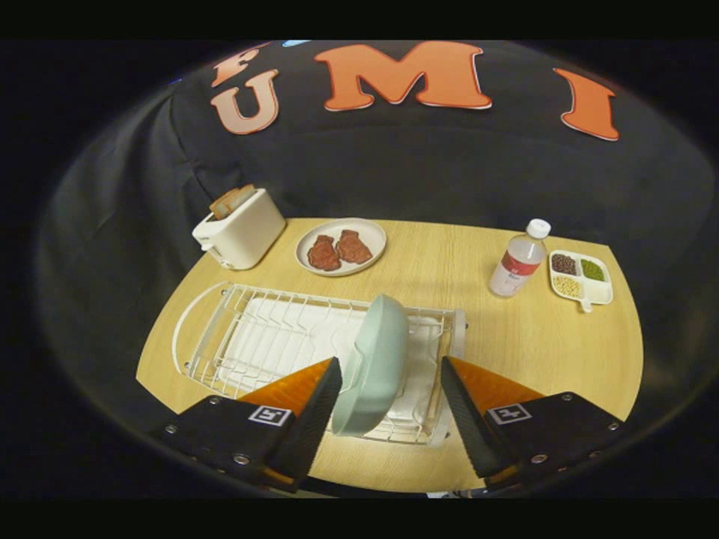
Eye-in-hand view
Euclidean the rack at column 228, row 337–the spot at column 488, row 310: 479 mm.
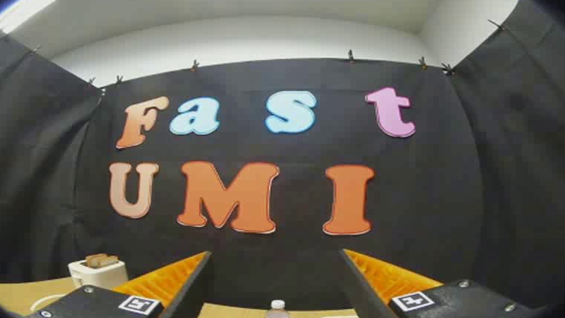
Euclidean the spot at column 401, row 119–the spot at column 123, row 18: 2178 mm.
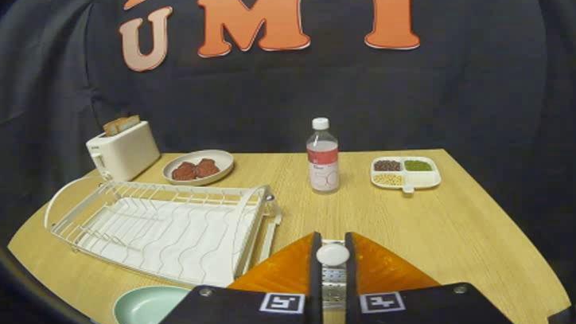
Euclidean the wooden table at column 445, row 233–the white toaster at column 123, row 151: 758 mm.
